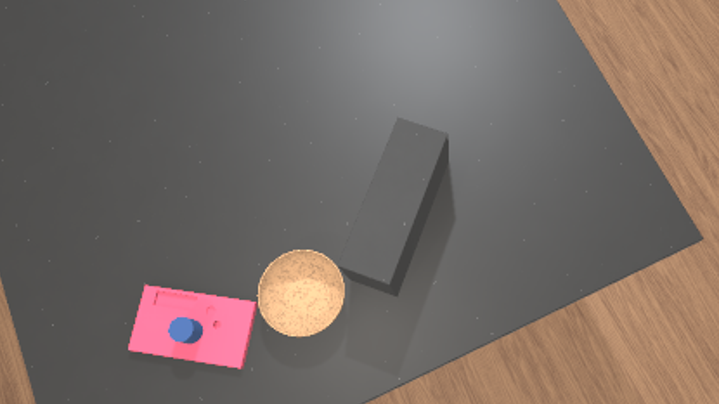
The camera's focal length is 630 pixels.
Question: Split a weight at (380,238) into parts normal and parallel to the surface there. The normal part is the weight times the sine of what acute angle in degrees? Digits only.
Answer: 90

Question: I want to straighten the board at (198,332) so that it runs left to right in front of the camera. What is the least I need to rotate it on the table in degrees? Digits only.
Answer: 11

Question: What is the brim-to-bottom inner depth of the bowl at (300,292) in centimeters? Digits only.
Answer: 4.3

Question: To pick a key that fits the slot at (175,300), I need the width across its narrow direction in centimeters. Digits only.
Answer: 2.5

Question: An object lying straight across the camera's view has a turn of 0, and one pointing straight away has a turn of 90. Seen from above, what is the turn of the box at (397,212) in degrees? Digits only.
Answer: 68

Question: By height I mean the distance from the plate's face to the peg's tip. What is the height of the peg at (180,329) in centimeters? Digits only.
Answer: 4.2

